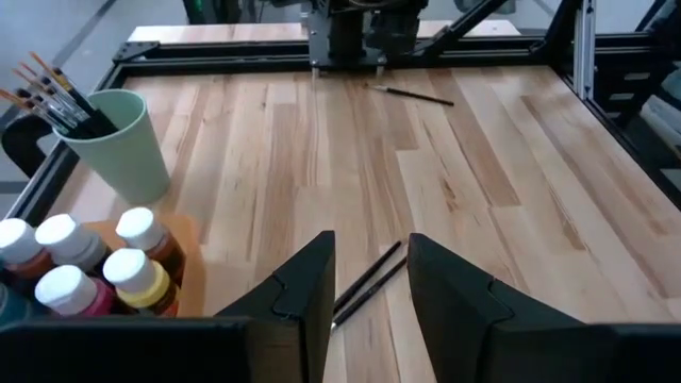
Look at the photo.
Measured along the approach axis, the fingertips are short of the pink bottle located at (71, 293) by 88 millimetres.
In the left-right direction, the pink bottle located at (71, 293) is displaced from the claw by 185 millimetres to the left.
Looking through the wrist camera, the vertical separation between the gripper's forward line and the pink bottle located at (71, 293) is 79 millimetres down.
